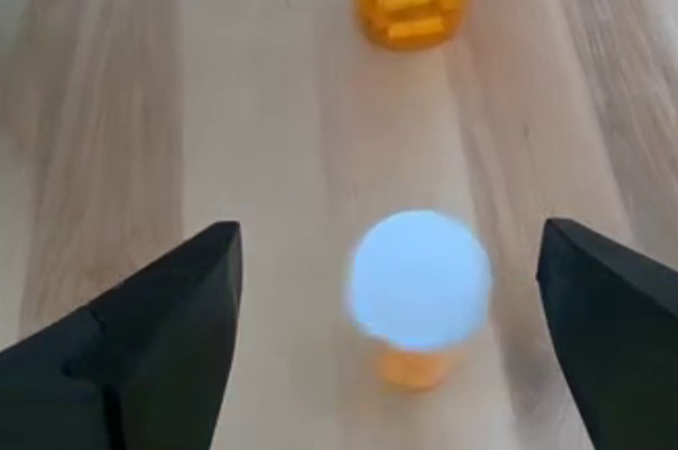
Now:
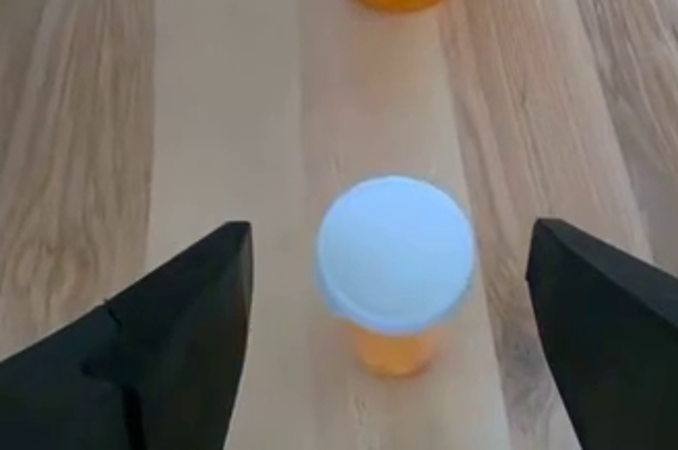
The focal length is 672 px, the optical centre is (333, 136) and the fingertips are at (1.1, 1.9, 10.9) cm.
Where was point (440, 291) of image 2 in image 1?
[455, 313]
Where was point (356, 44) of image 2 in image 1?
[369, 80]
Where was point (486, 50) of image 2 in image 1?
[490, 86]
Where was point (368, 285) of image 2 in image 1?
[392, 308]
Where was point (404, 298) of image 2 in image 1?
[423, 319]
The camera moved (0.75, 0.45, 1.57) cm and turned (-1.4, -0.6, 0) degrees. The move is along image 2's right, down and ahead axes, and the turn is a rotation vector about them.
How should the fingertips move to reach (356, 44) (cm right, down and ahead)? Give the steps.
Same point in image 1: (369, 80)
Lens distortion: small
With the camera's turn undone = (369, 80) rotated by (1.4, 0.6, 0) degrees = (376, 63)
Parallax in x = 376 - 356 = 20 px
Pixels from centre = 376 - 333 = 43 px
Depth = (focal length * move right - pixels from centre * move ahead) / parallax = (672 * 0.75 - 43 * 1.57) / 20 = (504 - 67.51) / 20 = 436.49 / 20 = 21.8 cm
Right of the camera = (x - centre x) * depth / focal length = (356 - 333) * 21.8 / 672 = 0.7 cm
Down from the camera = (y - centre y) * depth / focal length = (44 - 136) * 21.8 / 672 = -3.0 cm
Offset = (right, down, depth) - fingertips = (0.7, -3.0, 21.8) - (1.1, 1.9, 10.9) = (-0.4, -4.9, 10.9) cm
Between the fingers? no
